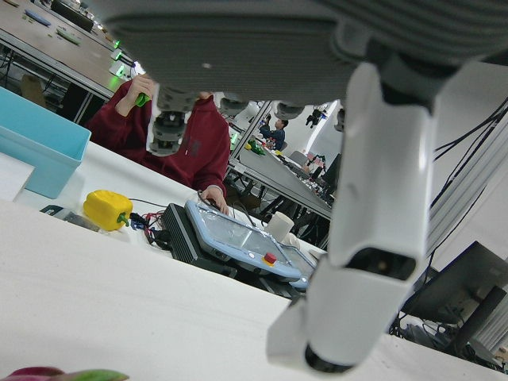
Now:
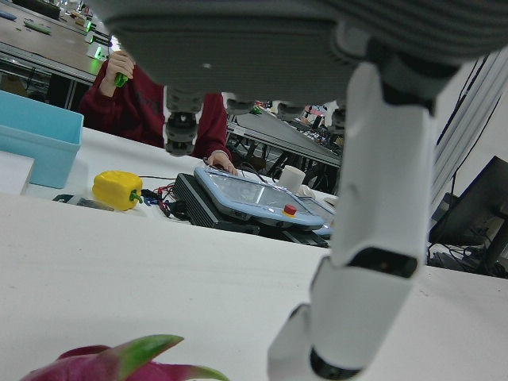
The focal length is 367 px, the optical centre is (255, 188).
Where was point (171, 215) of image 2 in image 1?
[153, 243]
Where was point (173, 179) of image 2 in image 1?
[164, 207]
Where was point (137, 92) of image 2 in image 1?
[148, 115]
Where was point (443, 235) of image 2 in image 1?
[417, 307]
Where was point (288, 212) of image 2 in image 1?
[268, 260]
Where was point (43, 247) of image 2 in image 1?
[22, 257]
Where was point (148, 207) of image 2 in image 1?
[134, 231]
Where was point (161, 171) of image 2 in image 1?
[154, 197]
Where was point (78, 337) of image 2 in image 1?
[35, 354]
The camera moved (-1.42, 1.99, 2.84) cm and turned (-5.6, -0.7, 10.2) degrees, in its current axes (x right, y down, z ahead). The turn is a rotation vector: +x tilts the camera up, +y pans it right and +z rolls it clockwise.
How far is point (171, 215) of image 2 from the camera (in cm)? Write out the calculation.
In image 1: (153, 243)
Lens distortion: small
Without the rotation = (153, 243) rotated by (5.6, 0.7, -10.2) degrees = (167, 223)
Parallax in y = 223 - 215 = 8 px, too small to triangulate
Depth ~ 83.7 cm
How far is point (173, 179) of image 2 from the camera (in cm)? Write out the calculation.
In image 1: (164, 207)
Lens distortion: small
Without the rotation = (164, 207) rotated by (5.6, 0.7, -10.2) degrees = (171, 187)
Parallax in y = 187 - 179 = 8 px, too small to triangulate
Depth ~ 105.1 cm
